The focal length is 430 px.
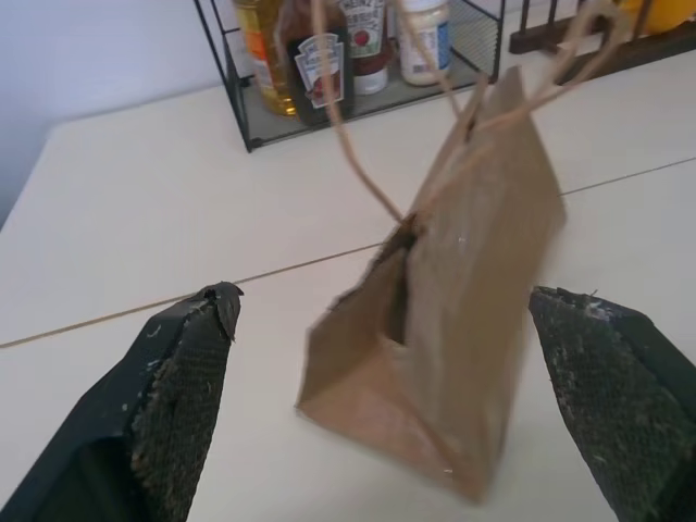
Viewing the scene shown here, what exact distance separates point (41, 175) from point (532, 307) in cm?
60.1

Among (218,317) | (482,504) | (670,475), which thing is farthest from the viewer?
(482,504)

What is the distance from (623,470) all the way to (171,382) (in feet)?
0.245

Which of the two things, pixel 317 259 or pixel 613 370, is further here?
pixel 317 259

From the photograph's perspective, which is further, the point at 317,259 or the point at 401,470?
the point at 317,259

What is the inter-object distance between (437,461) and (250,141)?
1.230ft

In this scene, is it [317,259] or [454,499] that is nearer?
[454,499]

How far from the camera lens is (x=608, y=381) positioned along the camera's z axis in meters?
0.073

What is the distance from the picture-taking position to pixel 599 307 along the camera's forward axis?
3.13 inches

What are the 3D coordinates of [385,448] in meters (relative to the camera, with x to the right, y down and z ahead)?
(0.020, 0.102, 0.235)

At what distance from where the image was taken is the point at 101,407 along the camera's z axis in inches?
2.34

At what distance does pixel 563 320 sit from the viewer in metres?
0.087

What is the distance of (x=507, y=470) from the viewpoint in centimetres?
21.2

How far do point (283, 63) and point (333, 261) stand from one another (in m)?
0.223

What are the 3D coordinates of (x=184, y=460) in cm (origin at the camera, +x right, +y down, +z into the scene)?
(-2.7, 3.3, 7.0)

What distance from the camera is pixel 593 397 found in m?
0.077

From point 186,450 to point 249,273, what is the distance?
284 millimetres

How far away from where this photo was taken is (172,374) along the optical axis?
6.7 centimetres

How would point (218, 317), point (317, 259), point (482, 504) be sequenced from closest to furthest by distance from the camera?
1. point (218, 317)
2. point (482, 504)
3. point (317, 259)

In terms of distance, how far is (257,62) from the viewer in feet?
1.527

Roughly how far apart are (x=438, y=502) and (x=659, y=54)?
0.527 meters

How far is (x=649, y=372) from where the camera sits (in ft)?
0.209

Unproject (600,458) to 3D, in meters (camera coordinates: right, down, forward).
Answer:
(0.045, 0.035, 0.076)
